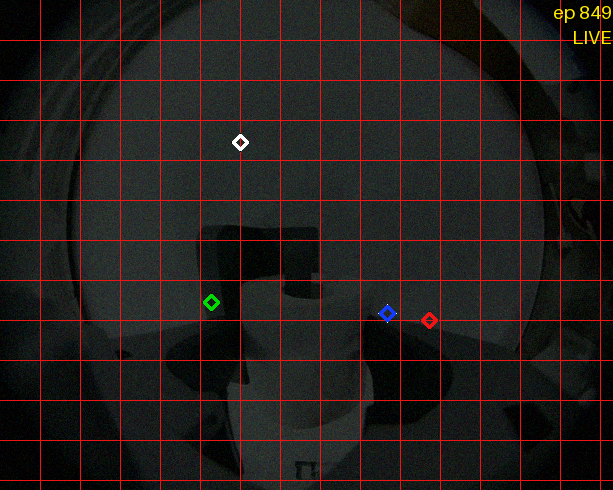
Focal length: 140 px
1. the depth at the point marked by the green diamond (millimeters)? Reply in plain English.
It's 101 mm away.
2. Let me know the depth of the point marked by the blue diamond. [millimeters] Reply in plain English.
Depth: 184 mm.
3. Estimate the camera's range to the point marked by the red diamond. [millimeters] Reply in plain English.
Close to 182 mm.
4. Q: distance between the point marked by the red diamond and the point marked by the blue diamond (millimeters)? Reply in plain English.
Close to 91 mm.
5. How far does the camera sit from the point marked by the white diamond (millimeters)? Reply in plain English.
Looks like 174 mm.
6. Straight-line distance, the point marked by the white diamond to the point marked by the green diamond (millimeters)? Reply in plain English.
approx 211 mm
